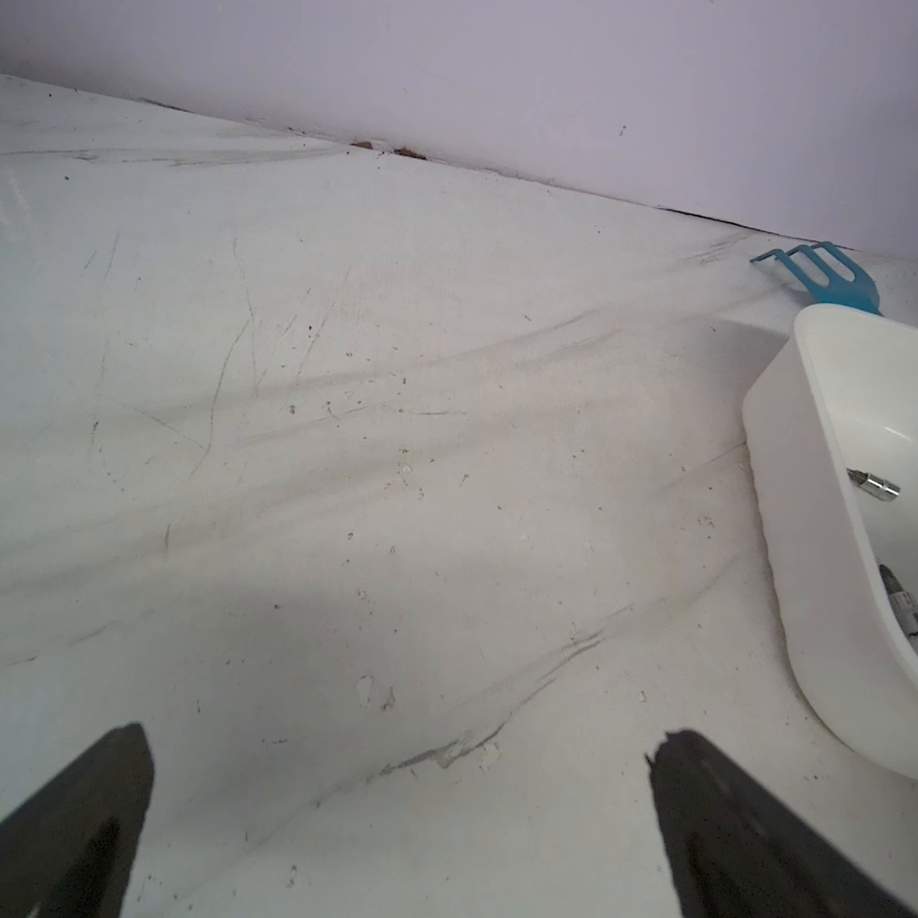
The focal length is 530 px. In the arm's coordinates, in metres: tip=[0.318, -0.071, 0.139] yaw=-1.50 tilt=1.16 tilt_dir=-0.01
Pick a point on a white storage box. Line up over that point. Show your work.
White storage box: at (871, 395)
Going straight down, the gripper lands at: (348, 836)
Error right in the picture ≈ 0.328 m
Error up in the picture ≈ 0.230 m
Picture right, in the arm's axes = (cos(yaw), sin(yaw)) = (cos(-1.50), sin(-1.50)) = (0.071, -0.997)
Picture up, in the arm's axes = (-sin(yaw), cos(yaw)) = (0.997, 0.071)
Move = error right · picture right + error up · picture up = 0.328 · (0.071, -0.997) + 0.230 · (0.997, 0.071) = (0.253, -0.311) m
Target = tip + move = (0.318, -0.071) + (0.253, -0.311) = (0.571, -0.382) m
Distance to move = √(0.253² + (-0.311)²) = 0.401 m
Lined up to begin with (within 0.02 m)? 0.401 ≥ 0.02, so no
